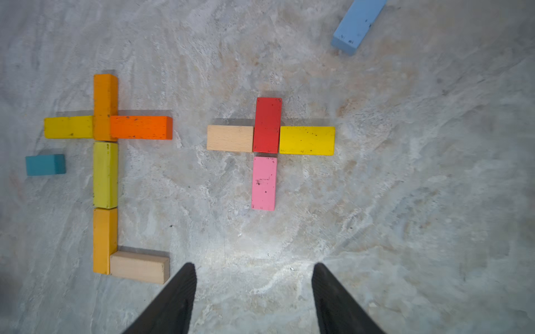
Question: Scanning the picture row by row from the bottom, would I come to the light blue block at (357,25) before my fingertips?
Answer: no

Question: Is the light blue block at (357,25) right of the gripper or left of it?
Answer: right

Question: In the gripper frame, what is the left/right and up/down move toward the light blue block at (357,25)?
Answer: right 10.7 centimeters and up 12.5 centimeters

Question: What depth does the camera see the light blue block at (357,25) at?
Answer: 20.0 centimeters

